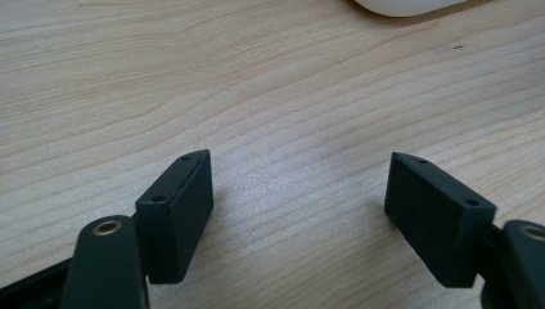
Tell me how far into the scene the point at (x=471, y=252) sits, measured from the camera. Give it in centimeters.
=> Maybe 6cm.
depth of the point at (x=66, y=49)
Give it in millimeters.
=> That's 149mm.
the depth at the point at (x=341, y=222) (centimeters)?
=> It's roughly 10cm from the lens.
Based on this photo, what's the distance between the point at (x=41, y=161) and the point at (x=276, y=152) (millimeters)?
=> I get 99mm.
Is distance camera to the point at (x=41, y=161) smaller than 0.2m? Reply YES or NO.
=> YES
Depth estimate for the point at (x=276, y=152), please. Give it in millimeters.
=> It's roughly 119mm from the lens.
